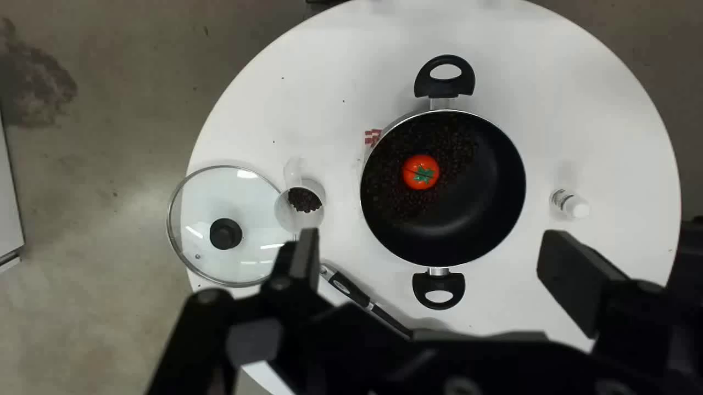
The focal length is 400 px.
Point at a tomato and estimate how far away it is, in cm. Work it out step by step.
Pixel: (420, 173)
Edges: (401, 172), (439, 172)
Size in the image = 439 - 401 = 38 px
Real size ≈ 6.4 cm
Depth = focal length × real size / size in the image = 400 × 6.4 / 38 = 67.4 cm
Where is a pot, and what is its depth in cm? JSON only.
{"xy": [464, 216], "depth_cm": 69.5}
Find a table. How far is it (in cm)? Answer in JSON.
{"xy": [609, 116], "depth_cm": 65.4}
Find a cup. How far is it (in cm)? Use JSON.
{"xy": [294, 221], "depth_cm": 70.4}
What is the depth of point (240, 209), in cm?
75.4
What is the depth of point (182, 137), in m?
1.50
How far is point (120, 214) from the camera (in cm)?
160.5
